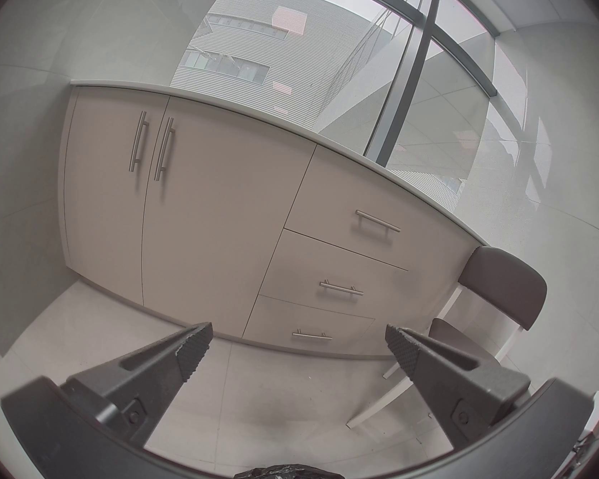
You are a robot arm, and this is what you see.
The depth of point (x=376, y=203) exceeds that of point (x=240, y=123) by 0.11 meters.
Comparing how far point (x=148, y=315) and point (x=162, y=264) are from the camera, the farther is point (x=148, y=315).
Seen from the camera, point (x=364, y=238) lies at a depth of 0.50 meters.
